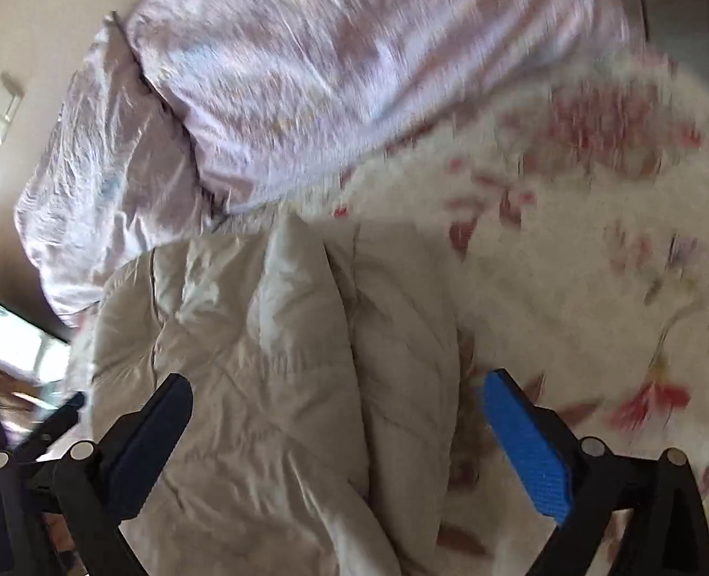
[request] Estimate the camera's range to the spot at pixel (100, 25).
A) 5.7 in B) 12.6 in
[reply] B
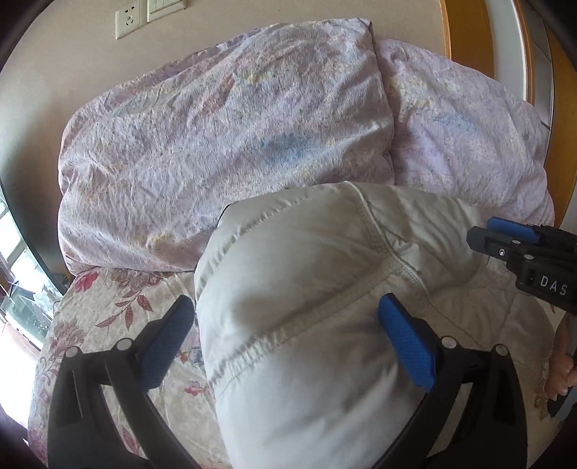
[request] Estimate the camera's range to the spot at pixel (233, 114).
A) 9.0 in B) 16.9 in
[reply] A
